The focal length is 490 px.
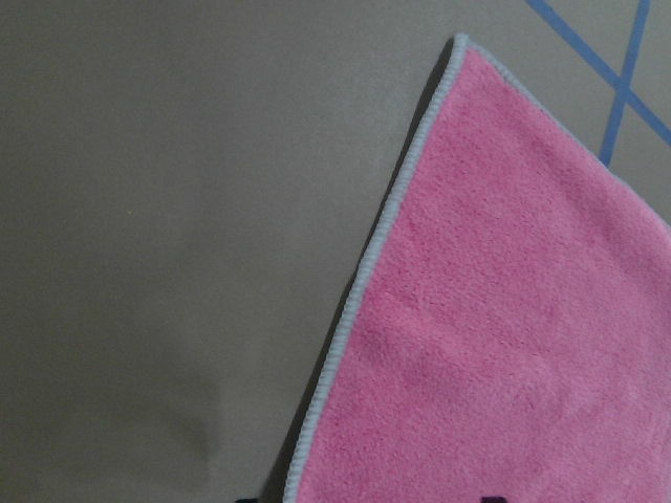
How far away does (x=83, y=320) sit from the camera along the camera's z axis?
0.515 feet

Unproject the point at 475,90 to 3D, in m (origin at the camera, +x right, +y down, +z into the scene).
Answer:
(0.068, -0.079, 0.235)

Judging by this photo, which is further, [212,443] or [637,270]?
[637,270]

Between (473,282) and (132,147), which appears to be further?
(473,282)

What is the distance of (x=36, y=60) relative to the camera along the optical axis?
0.155 metres

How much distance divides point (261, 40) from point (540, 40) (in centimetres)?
16.2

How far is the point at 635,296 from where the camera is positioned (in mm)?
280

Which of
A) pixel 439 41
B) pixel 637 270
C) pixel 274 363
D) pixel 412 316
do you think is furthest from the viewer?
pixel 637 270

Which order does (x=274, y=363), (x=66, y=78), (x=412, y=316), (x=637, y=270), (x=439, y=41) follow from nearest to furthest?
(x=66, y=78)
(x=274, y=363)
(x=412, y=316)
(x=439, y=41)
(x=637, y=270)

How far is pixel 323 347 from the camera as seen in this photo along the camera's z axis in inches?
7.68

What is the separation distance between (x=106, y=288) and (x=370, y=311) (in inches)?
3.90

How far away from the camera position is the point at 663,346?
11.45 inches

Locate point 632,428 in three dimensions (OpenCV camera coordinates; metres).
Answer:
(0.167, 0.098, 0.272)

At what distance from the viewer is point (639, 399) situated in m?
0.276

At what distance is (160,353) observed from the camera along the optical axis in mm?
167

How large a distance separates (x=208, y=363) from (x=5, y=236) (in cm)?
7.6

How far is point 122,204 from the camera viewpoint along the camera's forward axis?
0.164 meters

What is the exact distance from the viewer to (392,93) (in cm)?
21.7

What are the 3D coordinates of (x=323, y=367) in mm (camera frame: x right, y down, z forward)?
(-5, 45, 194)

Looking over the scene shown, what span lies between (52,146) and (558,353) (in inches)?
9.44

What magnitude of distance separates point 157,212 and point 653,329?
0.926 ft

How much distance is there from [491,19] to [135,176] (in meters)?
0.193

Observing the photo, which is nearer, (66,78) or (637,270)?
(66,78)
